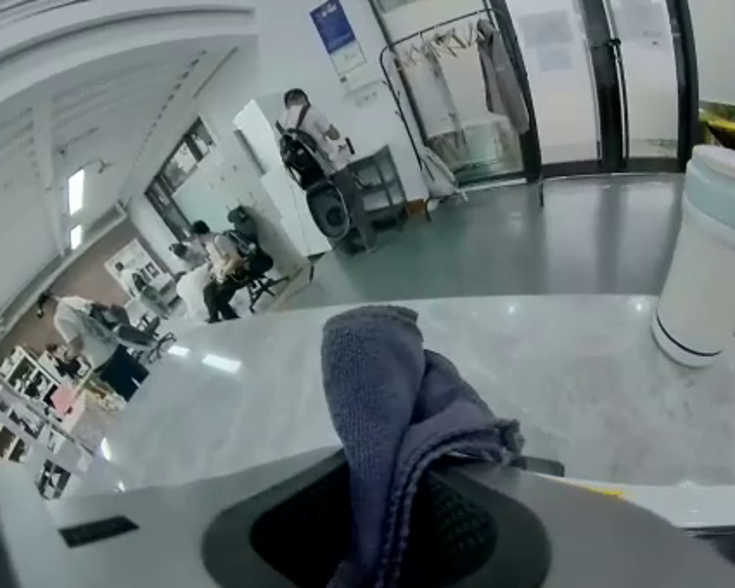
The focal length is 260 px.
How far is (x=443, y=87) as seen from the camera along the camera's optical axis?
190.1cm

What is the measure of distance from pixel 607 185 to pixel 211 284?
4.071 meters

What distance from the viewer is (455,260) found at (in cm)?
175.7

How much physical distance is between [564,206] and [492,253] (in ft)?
2.667

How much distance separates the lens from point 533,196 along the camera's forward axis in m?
1.992

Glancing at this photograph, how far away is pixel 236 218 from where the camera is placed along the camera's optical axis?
2918mm

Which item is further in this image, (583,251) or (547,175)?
(547,175)

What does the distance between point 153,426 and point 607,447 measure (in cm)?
71.6

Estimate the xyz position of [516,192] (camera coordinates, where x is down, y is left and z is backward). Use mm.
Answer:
(-959, -1352, -2160)

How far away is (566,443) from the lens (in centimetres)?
15.7

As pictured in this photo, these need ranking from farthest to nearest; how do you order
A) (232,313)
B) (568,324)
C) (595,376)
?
1. (232,313)
2. (568,324)
3. (595,376)

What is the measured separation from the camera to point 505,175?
7.444 ft

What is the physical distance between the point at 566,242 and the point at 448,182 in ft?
3.826

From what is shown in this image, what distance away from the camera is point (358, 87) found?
79.68 inches

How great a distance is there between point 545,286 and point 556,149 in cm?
162.4

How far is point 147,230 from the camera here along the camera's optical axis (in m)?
4.583

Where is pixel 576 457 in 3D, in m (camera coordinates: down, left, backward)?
(0.124, -0.163, -0.145)

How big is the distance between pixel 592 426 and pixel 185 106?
449.5cm

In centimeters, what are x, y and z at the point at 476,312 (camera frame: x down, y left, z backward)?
(2.1, -13.6, -31.1)

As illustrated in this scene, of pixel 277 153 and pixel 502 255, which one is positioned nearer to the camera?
pixel 502 255

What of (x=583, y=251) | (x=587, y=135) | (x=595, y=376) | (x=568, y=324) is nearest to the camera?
(x=595, y=376)

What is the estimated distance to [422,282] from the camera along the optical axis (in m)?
1.715

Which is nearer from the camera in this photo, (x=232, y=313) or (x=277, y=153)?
(x=277, y=153)
